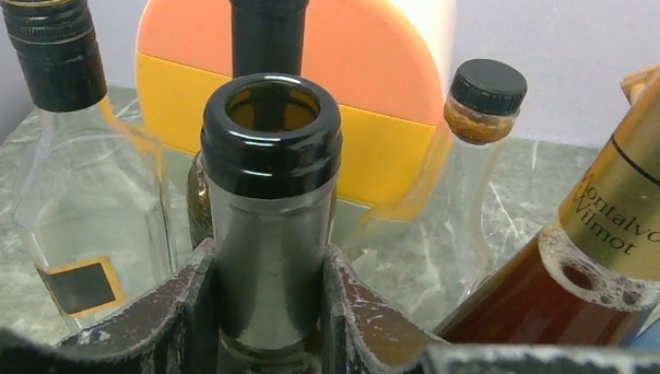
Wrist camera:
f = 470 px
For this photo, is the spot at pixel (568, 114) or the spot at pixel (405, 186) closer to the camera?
The spot at pixel (405, 186) is closer.

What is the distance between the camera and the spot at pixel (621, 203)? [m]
Around 0.108 meters.

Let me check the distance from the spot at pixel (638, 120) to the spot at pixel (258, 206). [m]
Close to 0.081 meters.

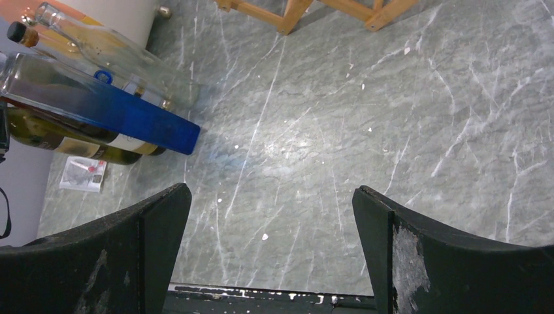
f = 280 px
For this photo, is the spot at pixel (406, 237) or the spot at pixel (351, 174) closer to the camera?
The spot at pixel (406, 237) is closer.

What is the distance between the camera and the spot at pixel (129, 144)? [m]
Around 0.508 meters.

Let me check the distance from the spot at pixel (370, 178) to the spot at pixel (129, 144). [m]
Close to 0.417 meters.

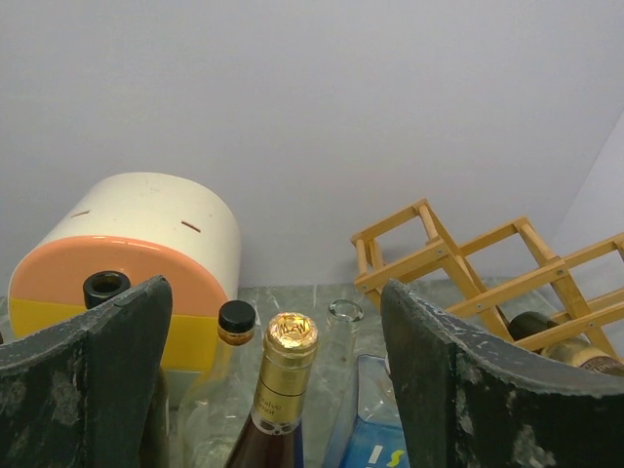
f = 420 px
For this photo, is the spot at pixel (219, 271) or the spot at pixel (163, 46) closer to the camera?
The spot at pixel (219, 271) is closer.

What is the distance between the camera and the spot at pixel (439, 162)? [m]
Around 0.728 meters.

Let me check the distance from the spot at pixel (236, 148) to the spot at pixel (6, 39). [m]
Close to 0.302 meters.

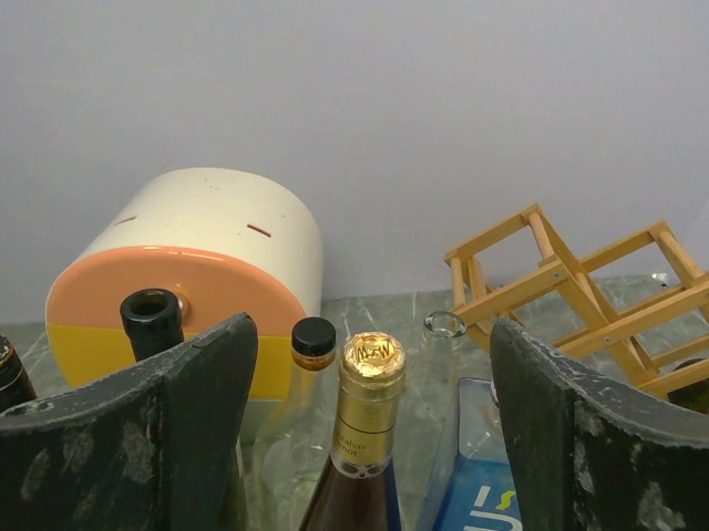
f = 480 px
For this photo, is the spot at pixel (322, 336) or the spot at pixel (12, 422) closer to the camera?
The spot at pixel (12, 422) is closer.

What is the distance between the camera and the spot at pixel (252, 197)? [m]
Around 0.475 meters.

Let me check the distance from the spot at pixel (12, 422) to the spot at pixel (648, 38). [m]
Close to 0.759 meters.

